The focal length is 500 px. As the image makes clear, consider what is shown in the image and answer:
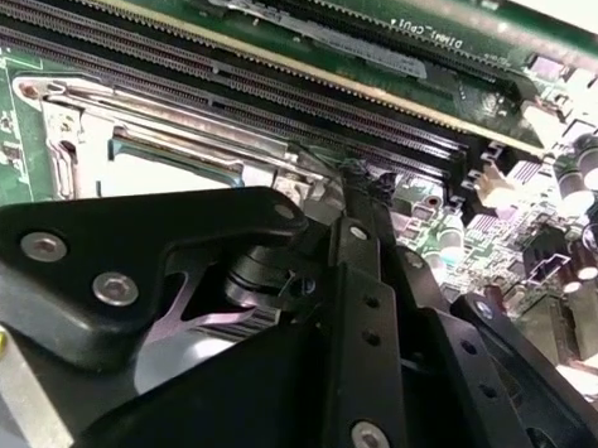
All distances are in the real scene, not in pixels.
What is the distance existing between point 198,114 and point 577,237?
12.4cm

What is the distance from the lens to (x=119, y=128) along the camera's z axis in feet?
0.488

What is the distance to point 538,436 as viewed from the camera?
9.4 cm

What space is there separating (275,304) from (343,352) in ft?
0.122

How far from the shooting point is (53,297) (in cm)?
6.8

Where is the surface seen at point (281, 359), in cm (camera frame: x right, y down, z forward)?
(-0.3, 2.1, 7.9)

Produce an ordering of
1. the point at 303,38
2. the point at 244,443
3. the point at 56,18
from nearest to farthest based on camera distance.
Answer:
the point at 244,443, the point at 303,38, the point at 56,18

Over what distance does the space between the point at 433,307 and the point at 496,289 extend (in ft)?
0.277

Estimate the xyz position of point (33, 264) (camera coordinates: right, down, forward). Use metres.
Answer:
(-0.037, 0.006, 0.071)

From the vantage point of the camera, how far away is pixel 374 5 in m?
0.115

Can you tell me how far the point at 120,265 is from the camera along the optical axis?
7.8 cm

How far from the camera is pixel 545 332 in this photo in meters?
0.175

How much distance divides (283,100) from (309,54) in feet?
0.129

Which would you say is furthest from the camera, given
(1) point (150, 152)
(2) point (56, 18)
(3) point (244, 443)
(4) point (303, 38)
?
(1) point (150, 152)

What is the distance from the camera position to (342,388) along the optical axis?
0.223ft

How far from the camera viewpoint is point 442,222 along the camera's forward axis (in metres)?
0.163

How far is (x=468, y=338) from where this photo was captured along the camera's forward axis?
0.093 meters

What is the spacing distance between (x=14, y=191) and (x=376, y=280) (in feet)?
0.491

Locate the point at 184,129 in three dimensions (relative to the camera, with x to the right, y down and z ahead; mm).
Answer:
(-33, -28, 148)

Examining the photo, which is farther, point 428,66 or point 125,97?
point 125,97

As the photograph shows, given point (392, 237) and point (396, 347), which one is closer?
point (396, 347)

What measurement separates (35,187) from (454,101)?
150mm

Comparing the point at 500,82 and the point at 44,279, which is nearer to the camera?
the point at 44,279
